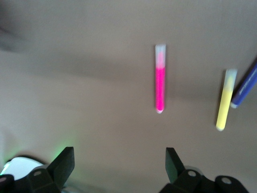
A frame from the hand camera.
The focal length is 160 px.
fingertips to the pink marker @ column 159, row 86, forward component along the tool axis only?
Around 11.9 cm
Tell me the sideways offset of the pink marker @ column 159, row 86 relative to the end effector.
Right 6.3 cm
